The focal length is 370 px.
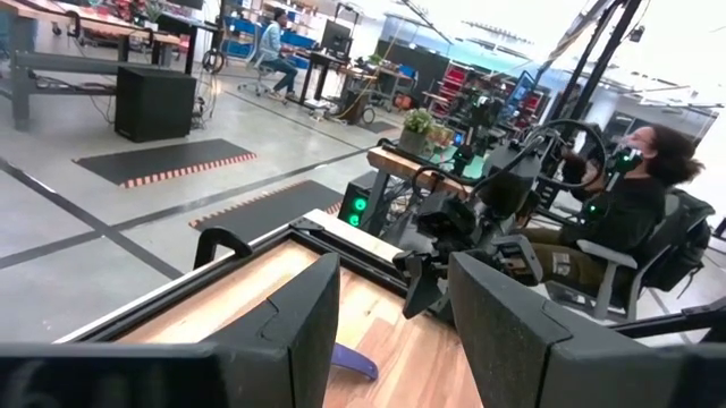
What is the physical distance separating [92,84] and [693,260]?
14.969 ft

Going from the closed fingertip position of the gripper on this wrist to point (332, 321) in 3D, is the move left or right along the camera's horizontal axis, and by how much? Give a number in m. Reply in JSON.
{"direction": "left", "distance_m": 0.018}

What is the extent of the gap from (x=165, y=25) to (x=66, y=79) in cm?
99.0

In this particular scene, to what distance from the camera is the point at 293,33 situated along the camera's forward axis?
5357 millimetres

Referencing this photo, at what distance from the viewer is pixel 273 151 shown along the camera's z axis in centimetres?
399.7

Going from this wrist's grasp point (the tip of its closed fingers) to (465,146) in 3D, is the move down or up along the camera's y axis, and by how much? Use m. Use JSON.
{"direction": "up", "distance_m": 0.313}

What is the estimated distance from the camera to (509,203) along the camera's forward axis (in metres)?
0.445

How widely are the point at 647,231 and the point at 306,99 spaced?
506.0 centimetres

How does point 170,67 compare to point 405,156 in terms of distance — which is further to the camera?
point 170,67

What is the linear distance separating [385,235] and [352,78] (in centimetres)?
372.0

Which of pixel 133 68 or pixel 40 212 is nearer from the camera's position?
pixel 40 212

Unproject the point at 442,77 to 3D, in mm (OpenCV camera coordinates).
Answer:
(1105, -1842, 5212)

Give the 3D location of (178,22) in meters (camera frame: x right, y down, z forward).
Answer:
(-1.799, -1.785, 3.508)

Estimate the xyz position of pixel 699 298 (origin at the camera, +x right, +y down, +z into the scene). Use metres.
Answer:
(3.138, 0.862, 3.414)

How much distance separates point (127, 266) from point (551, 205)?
2.248m

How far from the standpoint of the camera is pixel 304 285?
81mm

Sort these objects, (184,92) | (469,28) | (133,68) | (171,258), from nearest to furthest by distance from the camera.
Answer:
(171,258), (133,68), (184,92), (469,28)

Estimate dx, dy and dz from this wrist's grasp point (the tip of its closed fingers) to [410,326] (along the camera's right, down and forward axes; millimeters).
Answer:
(69, 193, 540)

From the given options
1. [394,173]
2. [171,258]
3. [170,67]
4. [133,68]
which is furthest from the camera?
[170,67]

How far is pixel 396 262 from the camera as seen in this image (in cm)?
49.3

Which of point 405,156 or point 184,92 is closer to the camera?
point 405,156

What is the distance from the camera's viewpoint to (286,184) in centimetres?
331.4

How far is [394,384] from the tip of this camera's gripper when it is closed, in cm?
47.5

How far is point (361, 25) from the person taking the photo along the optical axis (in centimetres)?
537.6

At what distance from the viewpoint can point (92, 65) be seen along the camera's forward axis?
118.85 inches

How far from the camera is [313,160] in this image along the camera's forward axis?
4.122 m

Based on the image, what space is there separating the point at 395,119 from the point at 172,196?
3.961m
